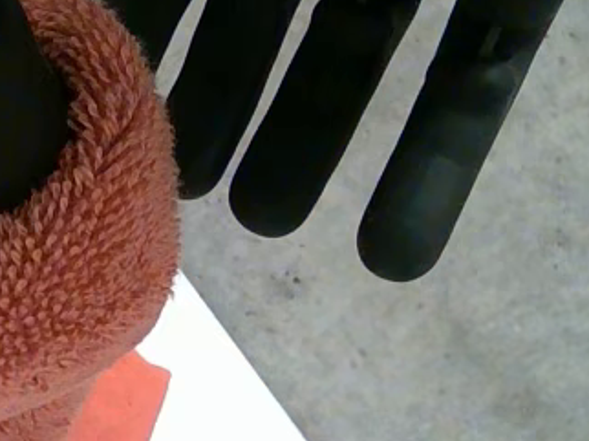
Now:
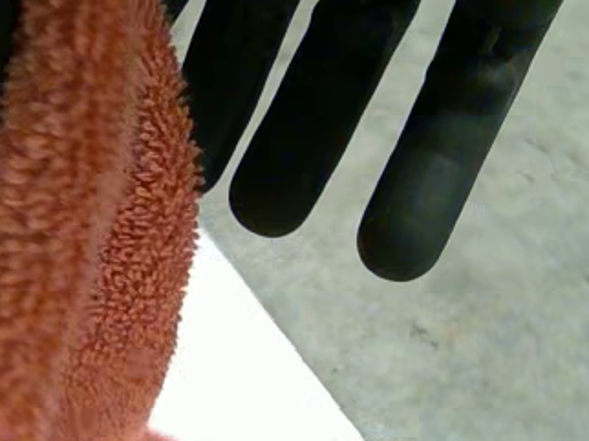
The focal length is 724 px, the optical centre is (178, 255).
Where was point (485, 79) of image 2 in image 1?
on the gripper
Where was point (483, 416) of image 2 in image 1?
out of view
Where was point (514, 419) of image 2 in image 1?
out of view
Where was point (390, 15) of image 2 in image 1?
on the gripper
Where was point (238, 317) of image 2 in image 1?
[270, 439]
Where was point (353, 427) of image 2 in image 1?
out of view
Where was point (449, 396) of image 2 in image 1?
out of view
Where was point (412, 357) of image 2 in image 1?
out of view
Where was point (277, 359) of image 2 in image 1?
out of view
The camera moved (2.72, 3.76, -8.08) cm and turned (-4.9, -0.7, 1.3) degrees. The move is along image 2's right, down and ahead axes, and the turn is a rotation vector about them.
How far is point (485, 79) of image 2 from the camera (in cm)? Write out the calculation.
Same point in image 1: it moves with the camera, so can't triangulate
Depth by eye ≈ 11.8 cm
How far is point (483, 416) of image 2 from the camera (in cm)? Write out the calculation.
Same point in image 1: out of view, so can't triangulate
Depth by eye ≈ 65.0 cm
